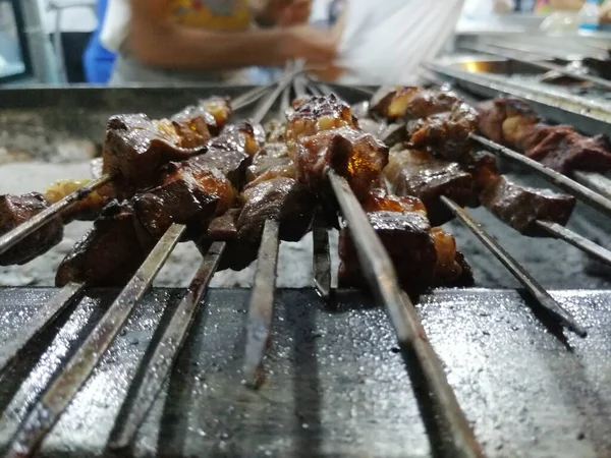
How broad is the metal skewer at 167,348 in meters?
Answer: 0.006 metres
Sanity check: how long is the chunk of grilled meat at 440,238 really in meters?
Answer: 0.046 metres
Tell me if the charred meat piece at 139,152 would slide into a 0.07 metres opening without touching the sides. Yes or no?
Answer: Yes
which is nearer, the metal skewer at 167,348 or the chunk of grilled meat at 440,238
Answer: The metal skewer
